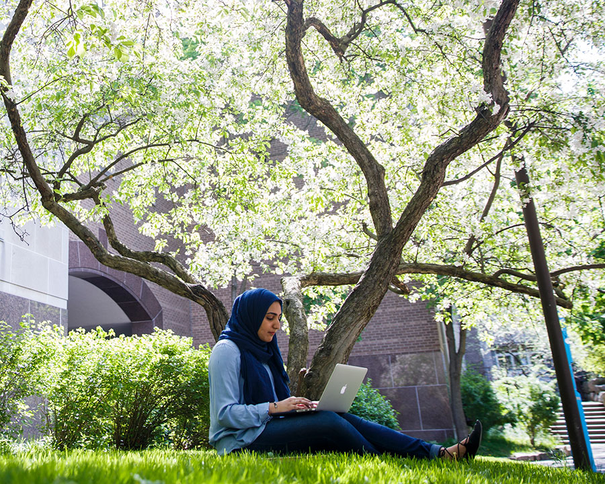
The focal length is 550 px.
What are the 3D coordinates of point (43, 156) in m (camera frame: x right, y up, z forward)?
(-4.48, 1.47, 9.49)

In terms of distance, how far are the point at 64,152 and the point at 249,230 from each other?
11.4 feet

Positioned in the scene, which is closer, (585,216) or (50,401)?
(50,401)

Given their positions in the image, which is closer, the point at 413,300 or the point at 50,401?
the point at 50,401

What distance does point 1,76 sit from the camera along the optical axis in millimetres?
5836

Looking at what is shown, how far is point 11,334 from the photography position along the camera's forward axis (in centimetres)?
716

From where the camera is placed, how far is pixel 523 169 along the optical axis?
825 centimetres

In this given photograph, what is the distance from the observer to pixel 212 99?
9.15 metres

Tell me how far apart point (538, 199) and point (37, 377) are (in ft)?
28.5

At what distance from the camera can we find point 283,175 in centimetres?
1022

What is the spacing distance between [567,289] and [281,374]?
736cm

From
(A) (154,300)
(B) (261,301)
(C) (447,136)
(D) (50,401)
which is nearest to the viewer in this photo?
(B) (261,301)

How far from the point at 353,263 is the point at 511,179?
10.9ft

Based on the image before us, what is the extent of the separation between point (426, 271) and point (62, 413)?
5.48m

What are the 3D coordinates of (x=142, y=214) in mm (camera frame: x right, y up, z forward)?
(-2922, 496, 10000)

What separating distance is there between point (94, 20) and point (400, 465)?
7341 mm

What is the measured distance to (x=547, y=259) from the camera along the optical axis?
10.2m

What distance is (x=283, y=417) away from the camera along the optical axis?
374 centimetres

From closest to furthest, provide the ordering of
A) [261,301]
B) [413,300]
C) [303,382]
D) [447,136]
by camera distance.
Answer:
1. [261,301]
2. [303,382]
3. [447,136]
4. [413,300]

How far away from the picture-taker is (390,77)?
9.30m

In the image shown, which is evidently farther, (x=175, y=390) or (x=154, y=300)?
(x=154, y=300)

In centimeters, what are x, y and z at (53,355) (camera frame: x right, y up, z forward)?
(-327, -149, 720)

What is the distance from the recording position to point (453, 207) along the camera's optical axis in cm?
1020
